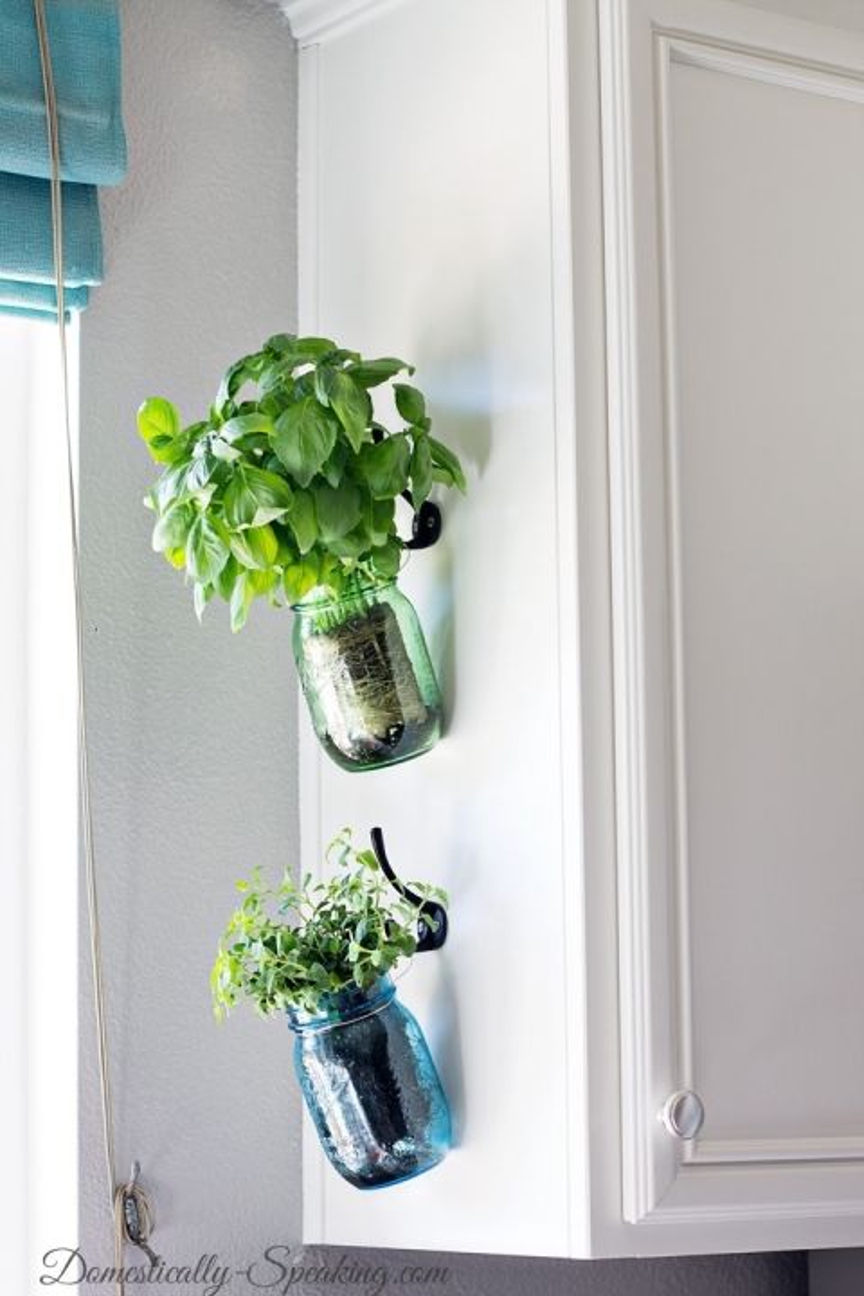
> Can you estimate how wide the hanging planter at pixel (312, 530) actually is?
0.18 metres
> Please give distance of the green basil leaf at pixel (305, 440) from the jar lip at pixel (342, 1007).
0.35 metres
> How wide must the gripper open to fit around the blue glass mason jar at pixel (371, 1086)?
0.08 metres
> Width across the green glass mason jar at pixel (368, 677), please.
0.08 metres
